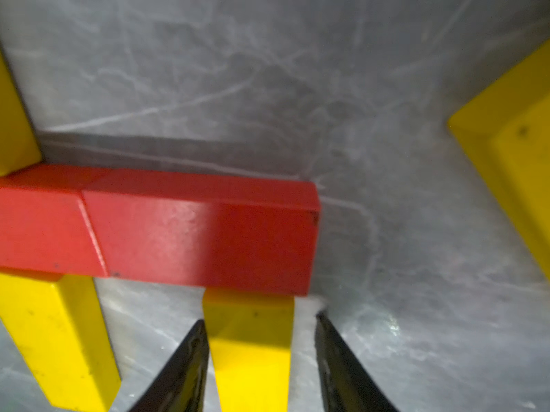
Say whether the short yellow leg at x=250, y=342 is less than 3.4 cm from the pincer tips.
Yes
